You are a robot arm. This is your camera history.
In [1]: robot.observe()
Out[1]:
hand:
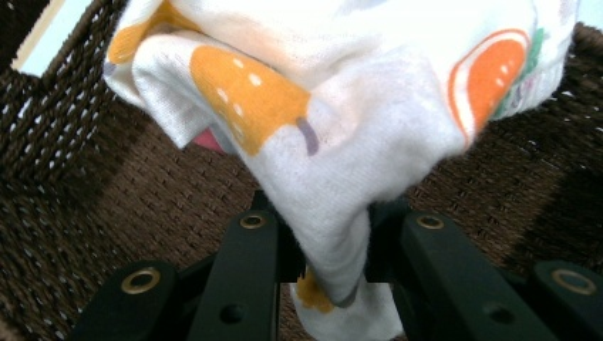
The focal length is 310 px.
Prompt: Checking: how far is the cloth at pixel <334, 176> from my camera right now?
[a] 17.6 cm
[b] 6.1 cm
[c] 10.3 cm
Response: b

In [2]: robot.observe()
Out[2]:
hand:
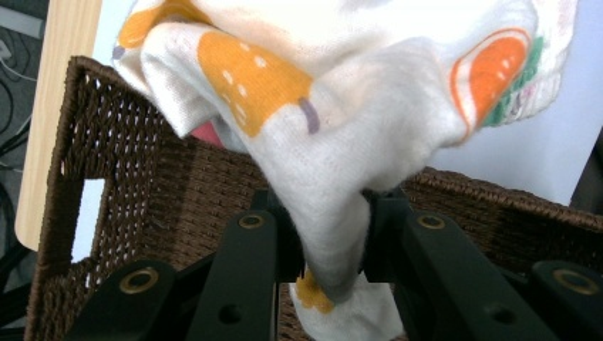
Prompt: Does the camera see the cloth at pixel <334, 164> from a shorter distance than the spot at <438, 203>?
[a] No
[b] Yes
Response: b

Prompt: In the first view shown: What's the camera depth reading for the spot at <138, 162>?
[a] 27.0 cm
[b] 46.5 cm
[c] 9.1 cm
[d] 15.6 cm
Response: a

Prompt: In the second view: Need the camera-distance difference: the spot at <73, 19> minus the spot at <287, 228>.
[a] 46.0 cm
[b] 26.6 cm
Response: b

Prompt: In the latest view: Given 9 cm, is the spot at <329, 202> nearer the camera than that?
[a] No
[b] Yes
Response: b

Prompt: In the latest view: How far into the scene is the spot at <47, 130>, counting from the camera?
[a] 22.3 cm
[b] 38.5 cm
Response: b

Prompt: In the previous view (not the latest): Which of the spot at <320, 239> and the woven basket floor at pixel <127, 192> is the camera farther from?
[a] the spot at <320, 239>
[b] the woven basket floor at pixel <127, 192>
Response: b

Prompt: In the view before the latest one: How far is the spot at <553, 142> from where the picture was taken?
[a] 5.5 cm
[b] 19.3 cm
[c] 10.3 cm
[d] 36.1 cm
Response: b

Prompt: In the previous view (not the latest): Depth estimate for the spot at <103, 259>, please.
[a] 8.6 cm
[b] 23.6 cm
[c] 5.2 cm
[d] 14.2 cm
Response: b

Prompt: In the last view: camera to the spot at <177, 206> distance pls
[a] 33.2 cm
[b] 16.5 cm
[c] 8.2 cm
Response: a

